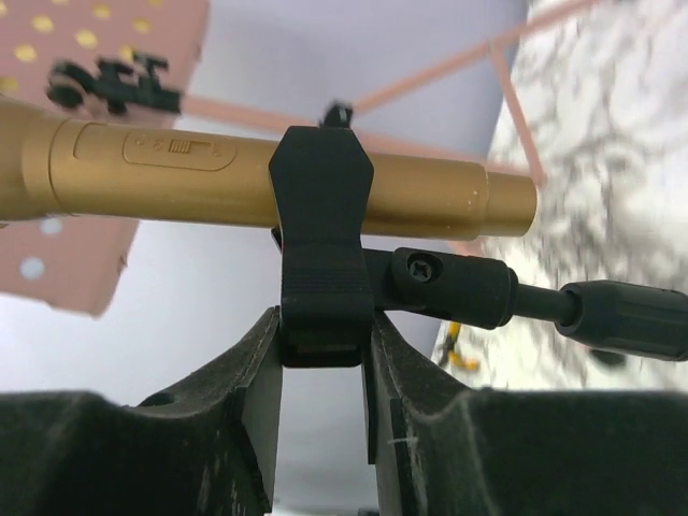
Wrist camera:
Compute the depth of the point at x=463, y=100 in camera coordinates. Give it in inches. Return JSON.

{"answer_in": 27.3}

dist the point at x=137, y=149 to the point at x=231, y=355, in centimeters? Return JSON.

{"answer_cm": 8.6}

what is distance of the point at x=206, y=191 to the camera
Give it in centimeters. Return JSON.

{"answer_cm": 14.3}

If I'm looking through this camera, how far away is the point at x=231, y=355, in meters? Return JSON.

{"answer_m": 0.099}

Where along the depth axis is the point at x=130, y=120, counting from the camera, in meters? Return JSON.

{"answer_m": 0.421}

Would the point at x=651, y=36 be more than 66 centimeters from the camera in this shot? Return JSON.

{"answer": false}

